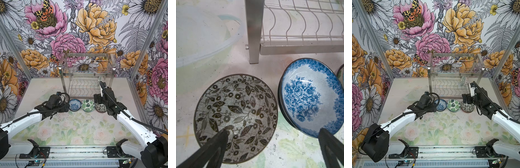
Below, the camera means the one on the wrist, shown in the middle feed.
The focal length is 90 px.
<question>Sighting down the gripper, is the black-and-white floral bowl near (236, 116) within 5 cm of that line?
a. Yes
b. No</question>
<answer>b</answer>
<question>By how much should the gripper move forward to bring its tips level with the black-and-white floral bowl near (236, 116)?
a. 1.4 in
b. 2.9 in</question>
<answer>b</answer>
